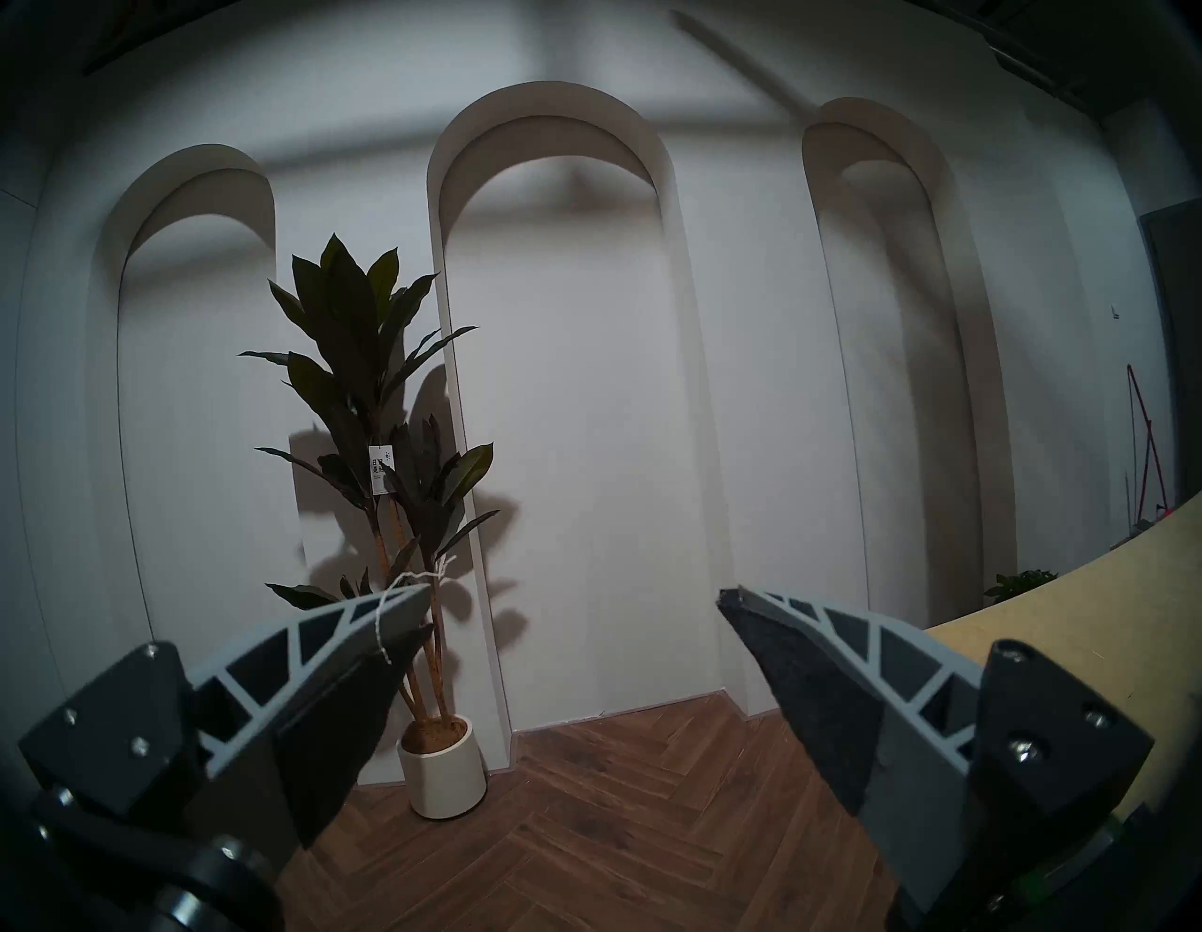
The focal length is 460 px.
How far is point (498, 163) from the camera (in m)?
1.531
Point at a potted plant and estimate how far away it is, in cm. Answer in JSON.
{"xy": [352, 312], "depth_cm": 101.2}
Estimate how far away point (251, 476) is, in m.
1.422
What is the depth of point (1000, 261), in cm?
160.1
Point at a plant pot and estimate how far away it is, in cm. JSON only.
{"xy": [444, 781], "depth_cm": 112.2}
